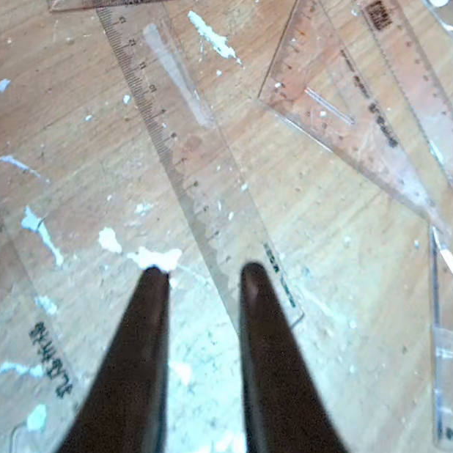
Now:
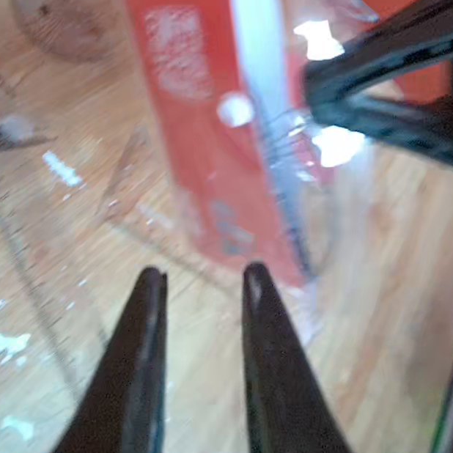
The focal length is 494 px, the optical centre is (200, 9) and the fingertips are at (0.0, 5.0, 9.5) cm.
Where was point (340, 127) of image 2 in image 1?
out of view
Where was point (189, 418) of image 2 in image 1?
[381, 366]
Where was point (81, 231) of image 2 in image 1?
[240, 119]
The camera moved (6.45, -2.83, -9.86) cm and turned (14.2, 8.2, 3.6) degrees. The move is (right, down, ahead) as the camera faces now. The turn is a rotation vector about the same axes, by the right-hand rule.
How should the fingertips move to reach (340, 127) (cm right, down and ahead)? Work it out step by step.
Match in image 1: out of view, so can't triangulate
Depth by eye: about 18.0 cm
Right of the camera: about 5.1 cm
Down from the camera: about 4.0 cm
Offset = (right, down, depth) - fingertips = (5.1, 4.0, 18.0) - (0.0, 5.0, 9.5) = (5.1, -1.0, 8.5) cm
Between the fingers? no
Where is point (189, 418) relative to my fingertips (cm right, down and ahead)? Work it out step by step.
Match in image 1: (381, 366)
Lens distortion: small
Without the rotation = (381, 366) rotated by (-14.2, -8.2, -3.6) degrees = (368, 557)
Shift in x = 368 - 189 = 179 px
Pixels from centre = 368 - 200 = 168 px
Depth = (focal length * move right - pixels from centre * move ahead) / shift = (494 * 6.45 - 168 * (-9.86)) / 179 = (3186.3 - (-1656.48)) / 179 = 4842.78 / 179 = 27.1 cm
Right of the camera: about -0.6 cm
Down from the camera: about 21.1 cm
Offset = (right, down, depth) - fingertips = (-0.6, 21.1, 27.1) - (0.0, 5.0, 9.5) = (-0.6, 16.1, 17.6) cm
Between the fingers? no
